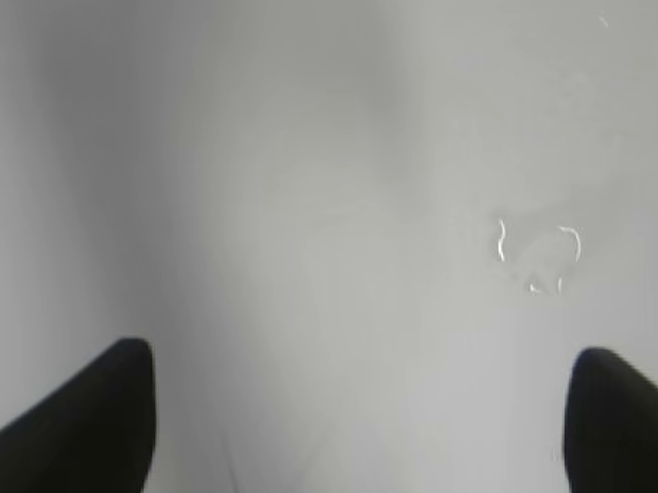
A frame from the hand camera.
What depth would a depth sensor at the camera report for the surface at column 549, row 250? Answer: 310 millimetres.
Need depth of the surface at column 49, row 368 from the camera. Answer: 320 millimetres.
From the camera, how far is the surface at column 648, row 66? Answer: 294 millimetres.
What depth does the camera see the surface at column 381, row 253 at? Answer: 310 millimetres.
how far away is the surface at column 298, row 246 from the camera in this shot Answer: 309 millimetres.
